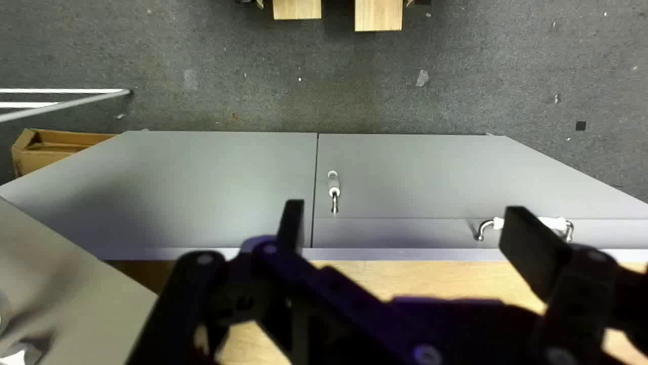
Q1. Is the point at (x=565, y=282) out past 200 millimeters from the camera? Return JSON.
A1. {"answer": false}

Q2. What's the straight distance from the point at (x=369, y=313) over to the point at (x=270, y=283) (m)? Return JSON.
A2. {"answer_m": 0.034}

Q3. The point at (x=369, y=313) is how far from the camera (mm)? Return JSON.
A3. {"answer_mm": 87}

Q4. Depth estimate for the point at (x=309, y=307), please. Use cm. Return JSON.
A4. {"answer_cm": 8.9}

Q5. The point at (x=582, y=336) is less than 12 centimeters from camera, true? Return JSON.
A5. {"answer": true}

